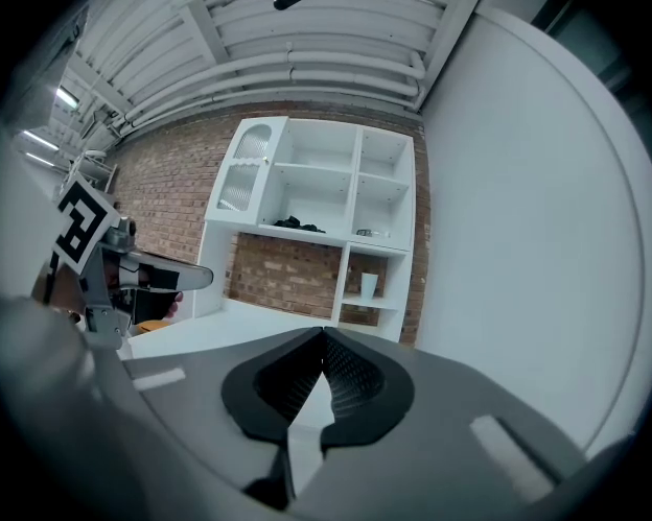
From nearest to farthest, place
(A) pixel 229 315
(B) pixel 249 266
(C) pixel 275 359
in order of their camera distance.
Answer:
(C) pixel 275 359 → (A) pixel 229 315 → (B) pixel 249 266

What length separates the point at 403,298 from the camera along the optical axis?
0.649 m

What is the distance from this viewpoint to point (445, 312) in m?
0.737

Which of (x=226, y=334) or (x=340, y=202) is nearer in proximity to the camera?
(x=226, y=334)

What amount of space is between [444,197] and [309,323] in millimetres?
1154

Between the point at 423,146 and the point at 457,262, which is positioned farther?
the point at 423,146

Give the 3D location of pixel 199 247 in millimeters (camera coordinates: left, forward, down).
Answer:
(932, 978, -86)

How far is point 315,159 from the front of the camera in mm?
920

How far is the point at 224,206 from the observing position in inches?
26.27

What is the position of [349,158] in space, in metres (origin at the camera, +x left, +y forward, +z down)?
(-0.152, 0.910, -0.668)

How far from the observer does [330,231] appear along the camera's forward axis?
907 millimetres

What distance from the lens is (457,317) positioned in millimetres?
644

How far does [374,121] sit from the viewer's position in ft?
3.387

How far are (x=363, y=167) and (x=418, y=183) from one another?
0.460 meters

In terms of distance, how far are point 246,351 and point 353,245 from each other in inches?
24.22

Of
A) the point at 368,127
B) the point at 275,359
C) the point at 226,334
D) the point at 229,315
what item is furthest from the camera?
the point at 229,315

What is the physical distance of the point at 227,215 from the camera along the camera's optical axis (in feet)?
2.148

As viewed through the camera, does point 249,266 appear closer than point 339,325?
No

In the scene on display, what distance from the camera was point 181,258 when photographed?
97.3 centimetres

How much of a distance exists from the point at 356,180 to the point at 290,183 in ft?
1.304

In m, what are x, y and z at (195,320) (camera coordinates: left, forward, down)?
(0.663, 0.650, 0.309)

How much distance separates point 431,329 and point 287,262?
990 mm

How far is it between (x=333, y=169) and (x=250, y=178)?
408 millimetres
